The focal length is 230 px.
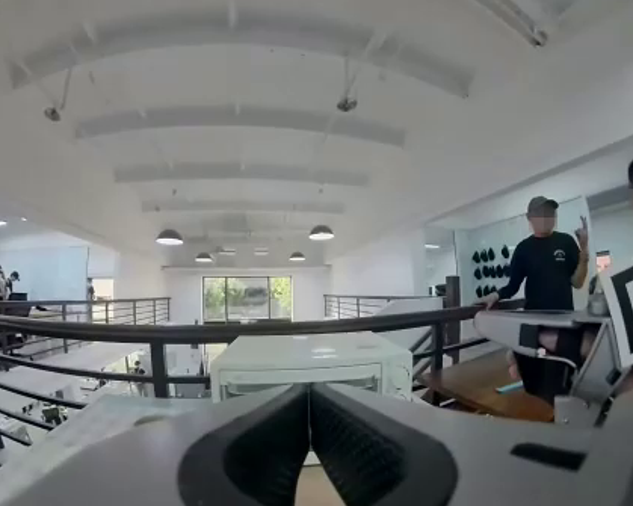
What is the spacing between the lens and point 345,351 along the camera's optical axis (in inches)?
18.85

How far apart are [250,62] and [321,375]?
120.45 inches

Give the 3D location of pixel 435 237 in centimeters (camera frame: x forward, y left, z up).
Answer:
(470.4, -260.4, 34.9)

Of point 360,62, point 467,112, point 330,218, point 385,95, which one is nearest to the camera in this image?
point 360,62

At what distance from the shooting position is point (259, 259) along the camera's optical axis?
252.76 inches

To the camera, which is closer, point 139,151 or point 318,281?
point 139,151

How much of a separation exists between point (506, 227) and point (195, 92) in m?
5.330

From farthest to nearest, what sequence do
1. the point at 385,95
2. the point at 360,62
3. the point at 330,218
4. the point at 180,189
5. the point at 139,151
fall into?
1. the point at 330,218
2. the point at 180,189
3. the point at 139,151
4. the point at 385,95
5. the point at 360,62

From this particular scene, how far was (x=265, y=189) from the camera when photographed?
16.186 feet

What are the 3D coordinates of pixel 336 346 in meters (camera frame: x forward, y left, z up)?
(0.519, -0.049, -0.224)

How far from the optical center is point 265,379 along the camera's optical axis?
394 millimetres

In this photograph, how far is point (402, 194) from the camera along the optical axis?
12.902 feet

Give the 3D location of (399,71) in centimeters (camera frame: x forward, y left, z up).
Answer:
(207.4, -91.9, 197.9)

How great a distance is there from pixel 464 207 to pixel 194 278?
21.019ft

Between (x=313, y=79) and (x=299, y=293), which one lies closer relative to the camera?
(x=313, y=79)

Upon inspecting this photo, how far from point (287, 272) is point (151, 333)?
18.832ft

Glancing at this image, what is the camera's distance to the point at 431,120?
3.053 meters

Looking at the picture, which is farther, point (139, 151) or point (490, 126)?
point (139, 151)

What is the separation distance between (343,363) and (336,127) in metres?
3.609

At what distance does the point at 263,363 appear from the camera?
0.403 metres

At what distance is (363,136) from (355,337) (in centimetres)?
355.3

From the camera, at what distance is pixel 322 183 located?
4736mm

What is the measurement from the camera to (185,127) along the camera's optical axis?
2.989 m
